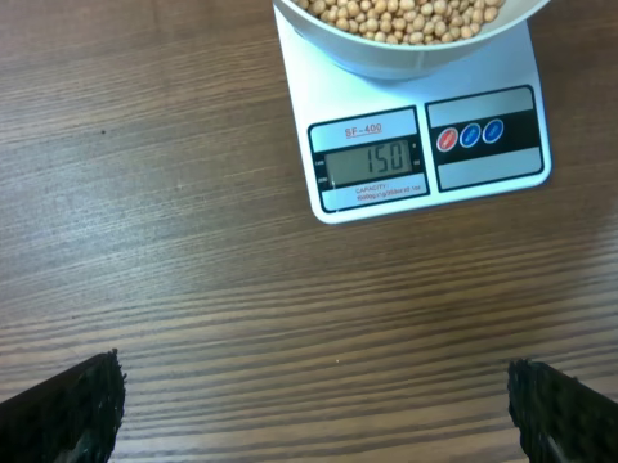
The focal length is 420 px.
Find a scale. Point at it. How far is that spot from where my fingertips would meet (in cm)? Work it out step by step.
Where the fingertips would meet: at (322, 380), depth ≈ 9.5 cm
Scale: at (433, 140), depth ≈ 25.6 cm
Forward = object depth - fingertip depth = 25.6 - 9.5 = 16.1 cm
Right of the fingertips ≈ 6.6 cm
Down from the fingertips ≈ -9.0 cm
Straight-line distance = √(forward² + right² + down²) = √(16.1² + 6.6² + (-9.0)²) = 19.6 cm
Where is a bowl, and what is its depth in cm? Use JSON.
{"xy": [370, 58], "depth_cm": 19.1}
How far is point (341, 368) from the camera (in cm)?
27.1
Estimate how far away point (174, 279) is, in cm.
27.5
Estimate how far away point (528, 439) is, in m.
0.10
